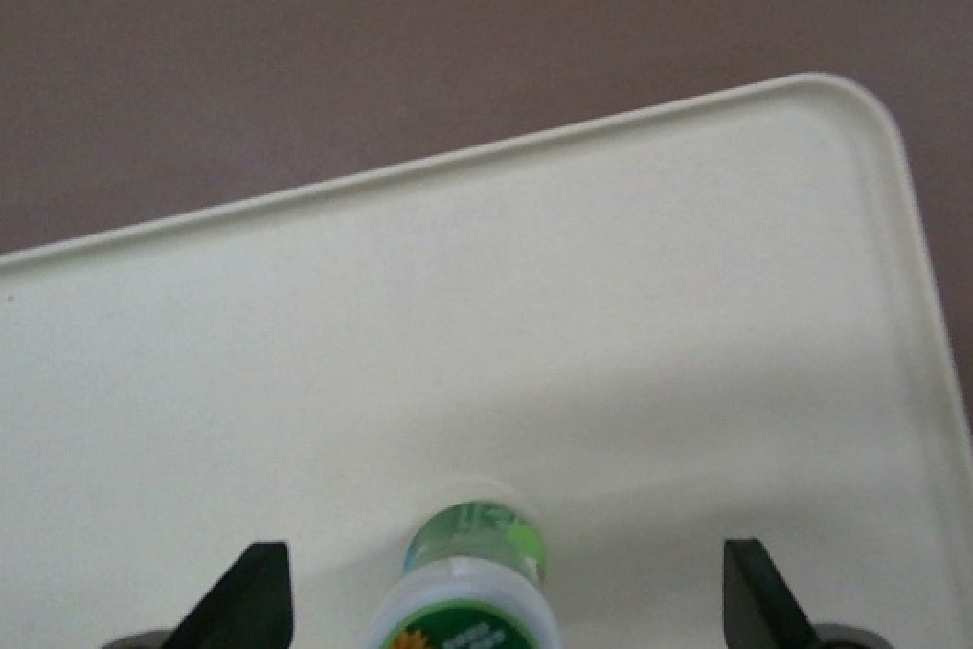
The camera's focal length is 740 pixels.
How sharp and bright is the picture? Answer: Slightly blurry and dimly lit.
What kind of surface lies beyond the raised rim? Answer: It is a plain brownish surface.
Quick one: fingertip distance to the cream-beige tray at (701, 330)? Round it. Tell me briefly. Answer: roughly 6 inches
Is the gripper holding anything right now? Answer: No, its jaws are open and not visibly touching anything.
